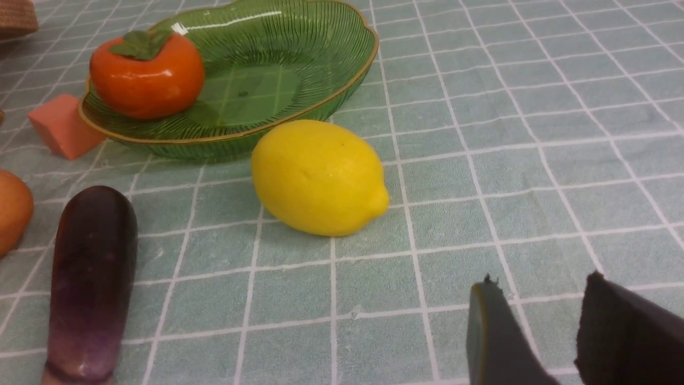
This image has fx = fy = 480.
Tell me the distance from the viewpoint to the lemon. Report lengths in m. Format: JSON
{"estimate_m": 0.262}

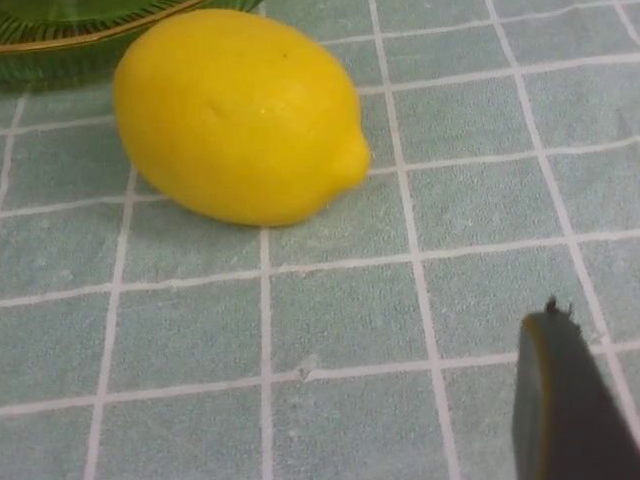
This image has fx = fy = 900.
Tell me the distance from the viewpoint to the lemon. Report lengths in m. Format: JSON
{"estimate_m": 0.261}

